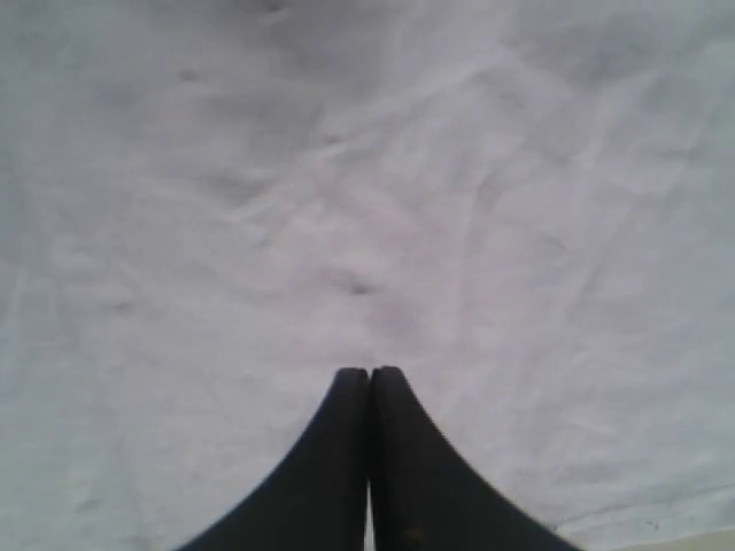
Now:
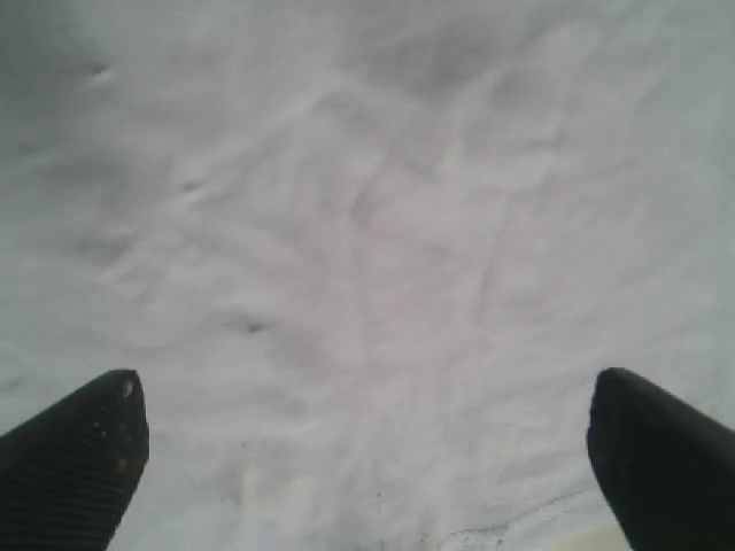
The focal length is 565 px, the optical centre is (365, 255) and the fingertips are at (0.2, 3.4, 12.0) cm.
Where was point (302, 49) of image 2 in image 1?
[472, 21]
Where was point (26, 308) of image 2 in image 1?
[153, 235]
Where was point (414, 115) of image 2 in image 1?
[561, 104]
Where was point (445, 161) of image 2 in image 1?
[579, 155]
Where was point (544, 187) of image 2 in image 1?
[669, 197]
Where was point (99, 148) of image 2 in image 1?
[256, 87]
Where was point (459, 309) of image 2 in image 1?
[558, 305]
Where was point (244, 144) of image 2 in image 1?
[392, 106]
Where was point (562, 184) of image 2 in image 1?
[686, 197]
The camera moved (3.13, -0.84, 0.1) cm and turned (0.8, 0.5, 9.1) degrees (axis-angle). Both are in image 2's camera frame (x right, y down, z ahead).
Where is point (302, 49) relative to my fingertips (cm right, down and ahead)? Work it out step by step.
Match in image 1: (472, 21)
Lens distortion: small
Corrected for the turn = (472, 21) rotated by (-0.8, -0.5, -9.1) degrees = (429, 17)
Parallax in x = 429 - 302 = 127 px
Pixels from centre = 429 - 365 = 64 px
Depth = (focal length * move right - pixels from centre * move ahead) / parallax = (565 * 3.13 - 64 * 0.1) / 127 = (1768.45 - 6.4) / 127 = 1762.05 / 127 = 13.9 cm
Right of the camera = (x - centre x) * depth / focal length = (302 - 365) * 13.9 / 565 = -1.5 cm
Down from the camera = (y - centre y) * depth / focal length = (49 - 255) * 13.9 / 565 = -5.1 cm
Offset = (right, down, depth) - fingertips = (-1.5, -5.1, 13.9) - (0.2, 3.4, 12.0) = (-1.7, -8.5, 1.9) cm
Between the fingers? no
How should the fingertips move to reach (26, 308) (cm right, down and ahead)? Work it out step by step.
Match in image 1: (153, 235)
Lens distortion: small
Corrected for the turn = (153, 235) rotated by (-0.8, -0.5, -9.1) degrees = (148, 277)
Parallax in x = 148 - 26 = 122 px
Pixels from centre = 148 - 365 = -217 px
Depth = (focal length * move right - pixels from centre * move ahead) / parallax = (565 * 3.13 - (-217) * 0.1) / 122 = (1768.45 - (-21.7)) / 122 = 1790.15 / 122 = 14.7 cm
Right of the camera = (x - centre x) * depth / focal length = (26 - 365) * 14.7 / 565 = -8.8 cm
Down from the camera = (y - centre y) * depth / focal length = (308 - 255) * 14.7 / 565 = 1.4 cm
Offset = (right, down, depth) - fingertips = (-8.8, 1.4, 14.7) - (0.2, 3.4, 12.0) = (-9.0, -2.0, 2.7) cm
Between the fingers? no
